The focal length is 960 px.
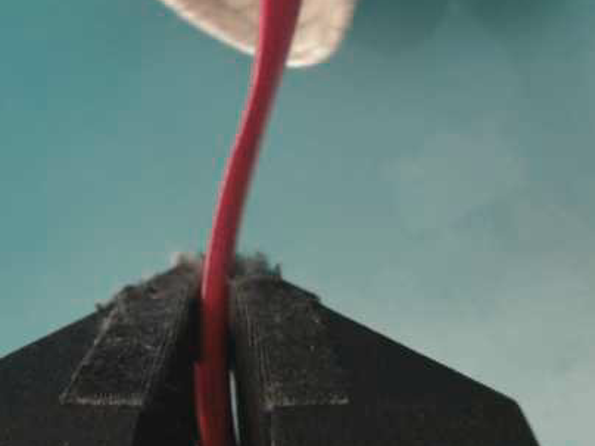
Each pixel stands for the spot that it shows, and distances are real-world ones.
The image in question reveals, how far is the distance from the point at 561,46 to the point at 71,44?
4.77 inches

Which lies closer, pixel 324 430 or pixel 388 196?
pixel 324 430

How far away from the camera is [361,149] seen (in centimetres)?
22.9

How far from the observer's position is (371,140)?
0.746 ft

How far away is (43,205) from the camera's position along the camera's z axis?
266mm

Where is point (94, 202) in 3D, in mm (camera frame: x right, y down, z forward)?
(-55, -6, 260)

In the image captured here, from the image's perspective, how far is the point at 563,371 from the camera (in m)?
0.23

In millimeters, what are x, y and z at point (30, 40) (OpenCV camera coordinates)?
(-71, -48, 250)

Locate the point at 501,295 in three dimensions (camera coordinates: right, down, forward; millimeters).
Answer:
(48, 17, 229)

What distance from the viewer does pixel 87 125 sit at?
253 mm

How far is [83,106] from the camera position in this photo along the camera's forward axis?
0.25 m

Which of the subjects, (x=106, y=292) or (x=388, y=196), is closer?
(x=388, y=196)

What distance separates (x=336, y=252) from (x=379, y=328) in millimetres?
22

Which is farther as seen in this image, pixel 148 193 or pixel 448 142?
pixel 148 193

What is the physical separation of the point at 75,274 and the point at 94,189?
0.092ft

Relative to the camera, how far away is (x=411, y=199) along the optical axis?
0.23 meters

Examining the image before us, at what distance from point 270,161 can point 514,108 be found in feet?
0.20

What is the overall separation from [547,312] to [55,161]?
0.441 ft

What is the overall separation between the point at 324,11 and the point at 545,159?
0.194 feet

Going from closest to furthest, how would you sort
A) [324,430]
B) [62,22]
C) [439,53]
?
1. [324,430]
2. [439,53]
3. [62,22]

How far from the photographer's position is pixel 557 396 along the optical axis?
0.23 m

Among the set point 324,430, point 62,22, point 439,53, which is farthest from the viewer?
point 62,22

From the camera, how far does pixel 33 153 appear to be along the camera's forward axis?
0.858 feet
